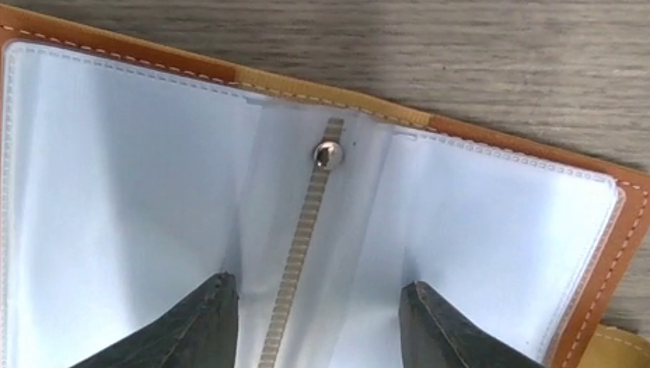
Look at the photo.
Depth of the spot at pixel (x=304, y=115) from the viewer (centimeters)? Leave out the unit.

13.7

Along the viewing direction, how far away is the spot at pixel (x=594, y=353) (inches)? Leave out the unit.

6.1

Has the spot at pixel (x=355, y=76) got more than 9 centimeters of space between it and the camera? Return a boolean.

true

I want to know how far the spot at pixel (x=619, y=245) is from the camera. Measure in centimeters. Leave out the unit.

14.6

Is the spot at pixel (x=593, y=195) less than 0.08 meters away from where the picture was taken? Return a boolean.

false

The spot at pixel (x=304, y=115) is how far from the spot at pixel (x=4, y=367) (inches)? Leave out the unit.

4.2

